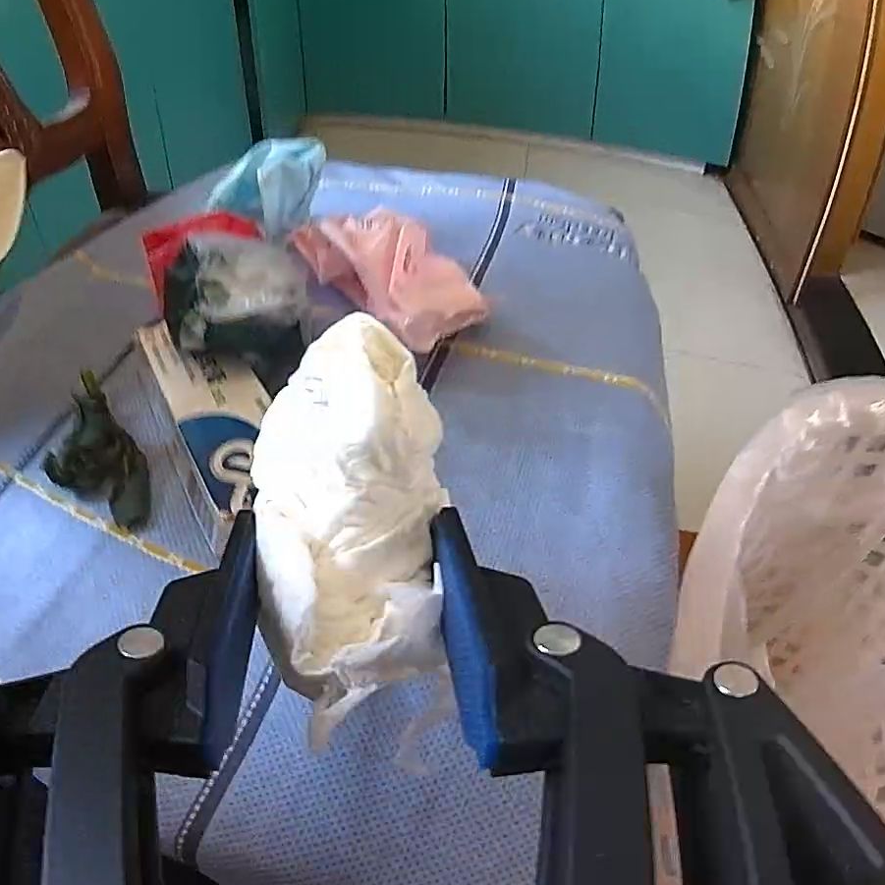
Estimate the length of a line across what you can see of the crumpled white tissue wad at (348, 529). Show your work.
True span ~ 3.3 cm
Edge pixels: (257, 535), (430, 525)
Apparent span = sqrt((430 - 257)**2 + (535 - 525)**2) = 173 px
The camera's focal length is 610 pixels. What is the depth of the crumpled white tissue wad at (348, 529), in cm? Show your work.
Distance from the camera = focal length * true span / apparent span = 610 * 3.3 / 173 = 11.6 cm
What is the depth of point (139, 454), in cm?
25.9
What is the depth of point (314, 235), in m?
0.288
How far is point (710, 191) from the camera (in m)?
1.405
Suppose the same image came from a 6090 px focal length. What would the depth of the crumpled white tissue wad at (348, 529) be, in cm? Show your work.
Distance from the camera = focal length * true span / apparent span = 6090 * 3.3 / 173 = 116.2 cm
